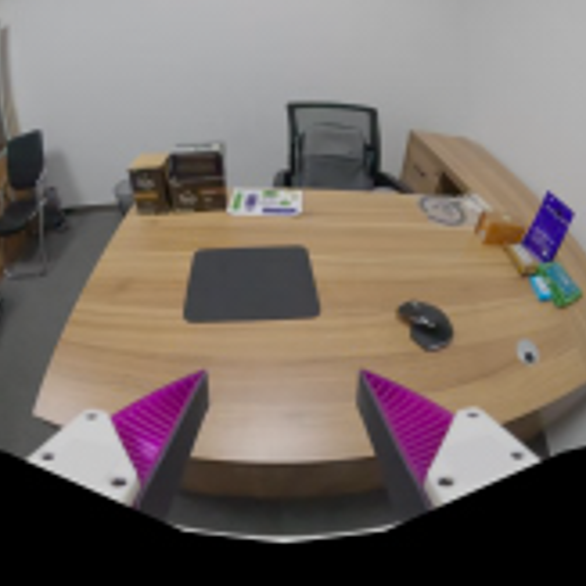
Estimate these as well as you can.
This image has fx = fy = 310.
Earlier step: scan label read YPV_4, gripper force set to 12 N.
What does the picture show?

A gripper with two magenta-lined fingers faces a wooden office desk holding a mouse, a dark mat, boxes and other small items, with a chair behind it.

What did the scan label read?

YPV_4

Is the separation between the dark grey mouse mat seen at 249,285 and the camera under 100 centimeters?

yes

What distance separates the small black mouse seen at 426,321 from the camera, in centimetres?

about 52.8 centimeters

What's the distance from my viewpoint to the wooden desk seen at 134,332, in centimetres?

about 52.9 centimeters

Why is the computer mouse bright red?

It isn't; the mouse is black.

Checking: how far is the black office chair seen at 332,142 from my camera right now, in centimetres?

about 117.3 centimeters

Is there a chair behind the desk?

Yes, there is.

